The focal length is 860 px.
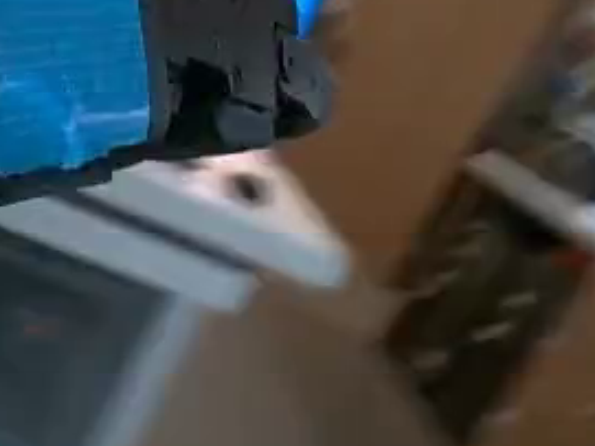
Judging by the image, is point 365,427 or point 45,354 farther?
point 365,427

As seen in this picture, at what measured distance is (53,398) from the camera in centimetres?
130.6

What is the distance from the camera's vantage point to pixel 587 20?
331.5 centimetres

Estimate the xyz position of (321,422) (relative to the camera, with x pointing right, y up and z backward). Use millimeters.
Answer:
(66, -562, -2419)

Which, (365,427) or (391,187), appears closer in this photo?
(365,427)

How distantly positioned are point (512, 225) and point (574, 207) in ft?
0.625

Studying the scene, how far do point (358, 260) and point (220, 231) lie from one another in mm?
2617

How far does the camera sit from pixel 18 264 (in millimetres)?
1268

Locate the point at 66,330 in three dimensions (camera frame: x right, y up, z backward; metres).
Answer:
(-0.353, -0.164, -1.282)

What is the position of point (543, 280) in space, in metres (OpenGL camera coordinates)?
(0.703, -0.172, -2.630)

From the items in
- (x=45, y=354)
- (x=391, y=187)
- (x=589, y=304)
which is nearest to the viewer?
(x=45, y=354)

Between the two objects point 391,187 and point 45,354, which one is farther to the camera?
point 391,187

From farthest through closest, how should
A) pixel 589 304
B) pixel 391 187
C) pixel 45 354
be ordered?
1. pixel 391 187
2. pixel 589 304
3. pixel 45 354

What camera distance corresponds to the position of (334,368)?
2.880 metres

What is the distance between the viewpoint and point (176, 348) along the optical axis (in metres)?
1.228

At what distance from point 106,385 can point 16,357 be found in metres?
0.163

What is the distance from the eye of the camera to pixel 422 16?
3530 mm

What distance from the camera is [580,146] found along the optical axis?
3096 millimetres

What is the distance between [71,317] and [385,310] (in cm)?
219.6

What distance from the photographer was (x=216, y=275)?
3.468 ft

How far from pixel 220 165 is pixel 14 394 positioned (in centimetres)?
49.9

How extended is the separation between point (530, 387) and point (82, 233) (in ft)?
5.745

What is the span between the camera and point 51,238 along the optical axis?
1.003m
